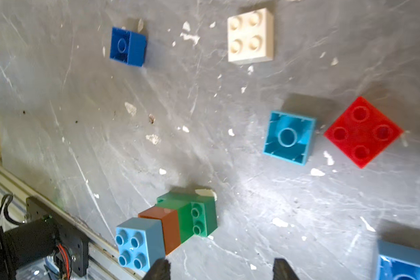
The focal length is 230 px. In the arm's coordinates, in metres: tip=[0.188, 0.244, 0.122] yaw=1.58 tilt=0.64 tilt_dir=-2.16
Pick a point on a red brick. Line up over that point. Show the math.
Red brick: at (363, 132)
Going straight down, the gripper lands at: (289, 191)
Gap right in the picture ~ 0.048 m
Gap up in the picture ~ 0.051 m
Picture right, in the arm's axes = (cos(yaw), sin(yaw)) = (cos(1.58), sin(1.58)) = (-0.009, 1.000)
Picture up, in the arm's axes = (-sin(yaw), cos(yaw)) = (-1.000, -0.009)
Move = gap right * picture right + gap up * picture up = 0.048 * (-0.009, 1.000) + 0.051 * (-1.000, -0.009) = (-0.051, 0.048) m
Target = tip + move = (0.188, 0.244) + (-0.051, 0.048) = (0.137, 0.292) m
Distance to move = sqrt((-0.051)**2 + 0.048**2) = 0.070 m
Lined up already (within 0.02 m)? 0.070 >= 0.02, so no
